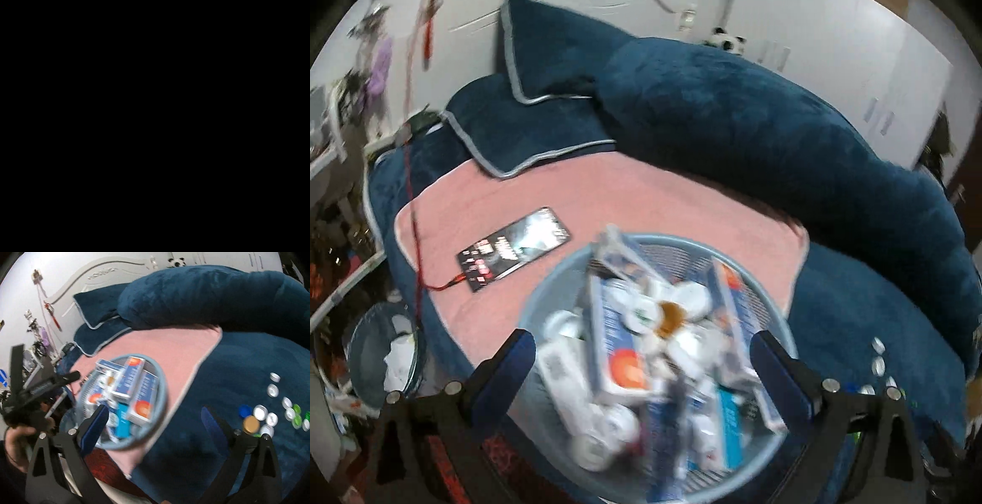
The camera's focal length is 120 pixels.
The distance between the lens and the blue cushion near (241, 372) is 25.2 centimeters.
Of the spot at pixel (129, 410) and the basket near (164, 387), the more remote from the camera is the basket near (164, 387).
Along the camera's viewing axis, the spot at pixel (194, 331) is 44.8 centimeters out.
